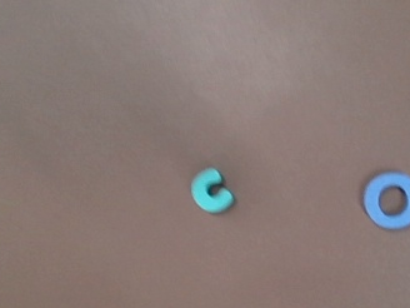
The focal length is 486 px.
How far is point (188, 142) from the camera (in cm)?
30.5
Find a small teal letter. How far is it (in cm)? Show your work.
Pixel: (211, 190)
Edge pixels: (199, 173), (222, 212)
Size in the image = √((222 - 199)² + (212 - 173)²) = 45 px
Actual size ≈ 2.8 cm
Distance = focal length × actual size / size in the image = 486 × 2.8 / 45 = 30.2 cm
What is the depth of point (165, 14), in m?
0.30
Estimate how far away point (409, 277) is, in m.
0.29
